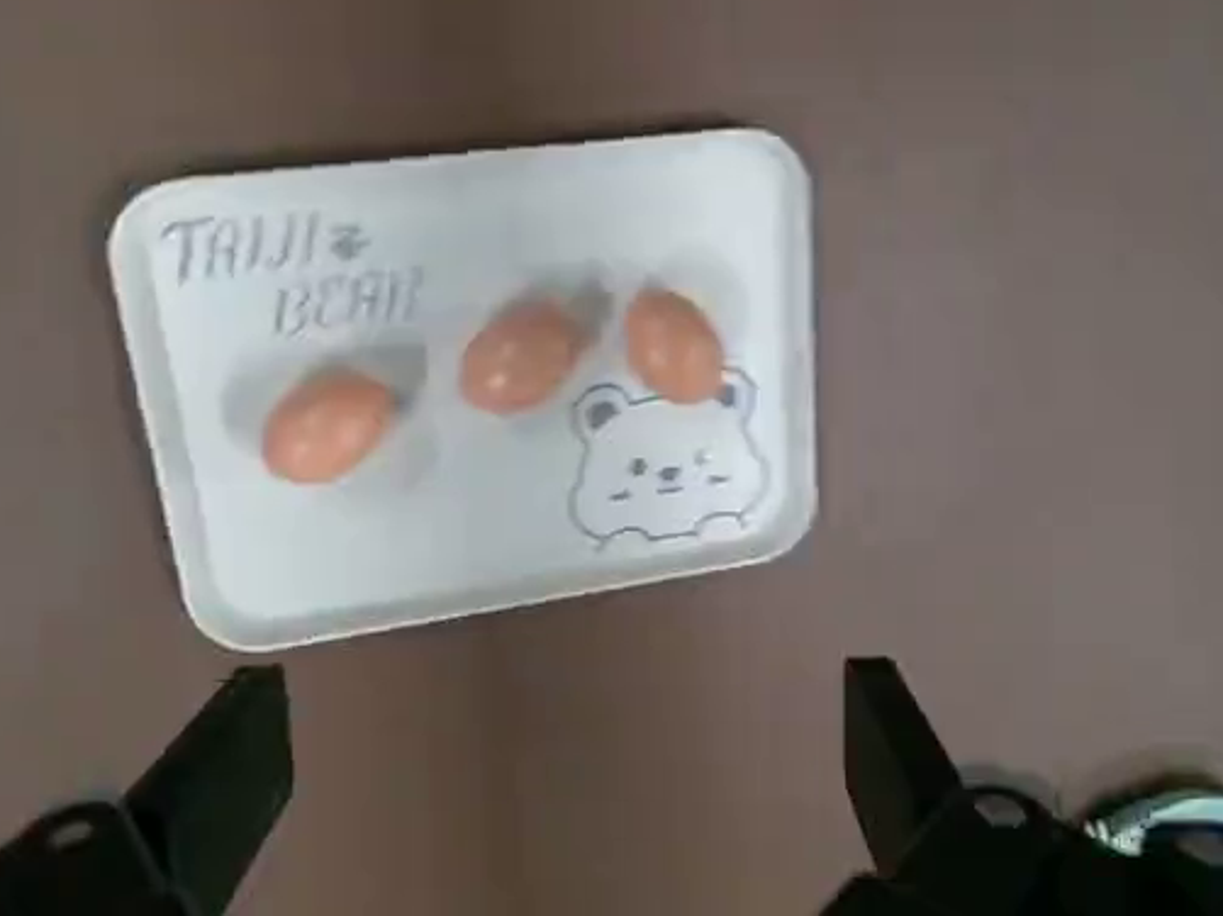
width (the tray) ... 12.4 inches
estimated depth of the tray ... 17.2 inches
